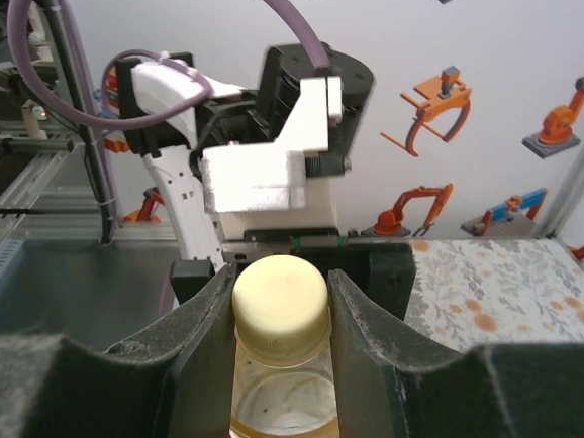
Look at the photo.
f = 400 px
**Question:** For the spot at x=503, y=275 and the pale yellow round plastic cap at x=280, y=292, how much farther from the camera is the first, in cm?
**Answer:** 69.4

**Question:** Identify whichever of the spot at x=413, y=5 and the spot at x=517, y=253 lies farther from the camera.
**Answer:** spot at x=517, y=253

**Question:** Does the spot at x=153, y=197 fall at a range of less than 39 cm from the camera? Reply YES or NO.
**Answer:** NO

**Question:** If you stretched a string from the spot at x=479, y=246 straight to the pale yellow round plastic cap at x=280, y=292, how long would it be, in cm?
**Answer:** 87.1

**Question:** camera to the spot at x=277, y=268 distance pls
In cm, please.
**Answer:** 13.0

